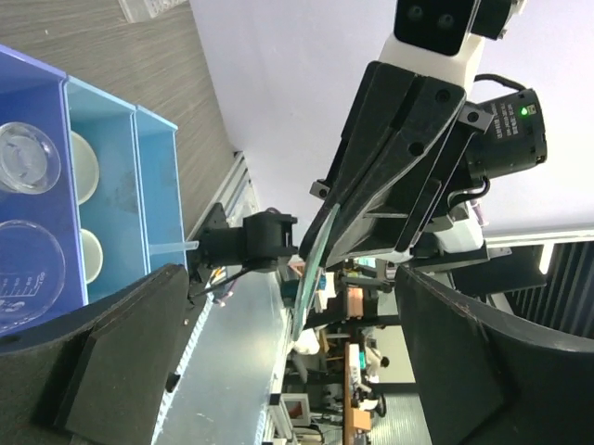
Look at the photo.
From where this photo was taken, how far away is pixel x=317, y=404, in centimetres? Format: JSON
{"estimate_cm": 375.8}
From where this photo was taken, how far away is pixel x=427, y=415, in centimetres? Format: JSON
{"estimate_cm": 11.3}
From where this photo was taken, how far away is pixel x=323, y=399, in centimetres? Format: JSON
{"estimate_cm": 372.5}
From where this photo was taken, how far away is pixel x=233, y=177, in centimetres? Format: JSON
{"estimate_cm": 76.7}
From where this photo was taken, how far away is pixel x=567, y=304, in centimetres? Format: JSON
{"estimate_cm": 322.0}
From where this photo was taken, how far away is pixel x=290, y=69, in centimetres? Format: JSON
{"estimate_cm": 71.0}
